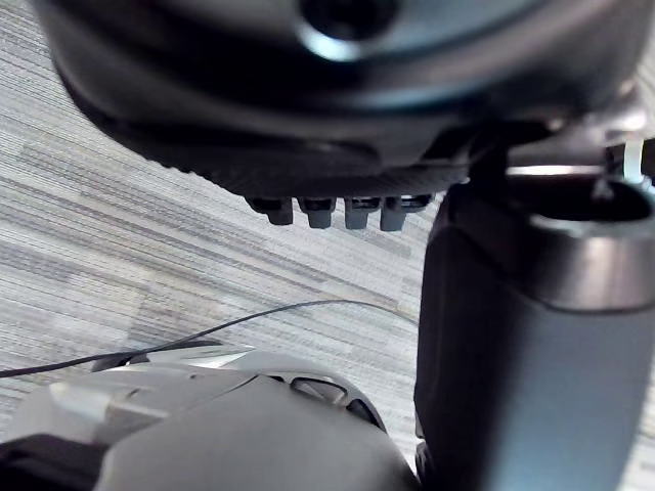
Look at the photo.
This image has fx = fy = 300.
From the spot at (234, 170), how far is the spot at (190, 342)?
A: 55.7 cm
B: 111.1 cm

A

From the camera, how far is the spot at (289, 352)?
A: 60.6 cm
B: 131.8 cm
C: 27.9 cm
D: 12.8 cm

A

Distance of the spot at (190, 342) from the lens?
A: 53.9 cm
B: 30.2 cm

A

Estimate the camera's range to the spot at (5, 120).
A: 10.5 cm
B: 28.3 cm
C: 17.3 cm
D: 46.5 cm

D

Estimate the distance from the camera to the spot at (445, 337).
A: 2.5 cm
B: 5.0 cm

B

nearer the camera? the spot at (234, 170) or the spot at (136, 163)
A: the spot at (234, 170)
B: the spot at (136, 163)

A

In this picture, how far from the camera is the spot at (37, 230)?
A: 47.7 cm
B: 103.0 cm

A

